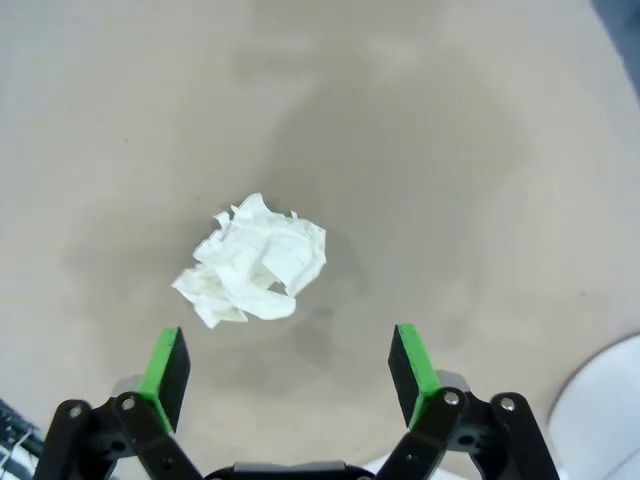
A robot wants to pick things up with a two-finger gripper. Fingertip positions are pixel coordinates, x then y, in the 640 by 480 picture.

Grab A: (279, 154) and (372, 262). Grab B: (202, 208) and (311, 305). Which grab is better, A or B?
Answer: B

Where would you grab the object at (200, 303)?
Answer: [[192, 200], [310, 318]]

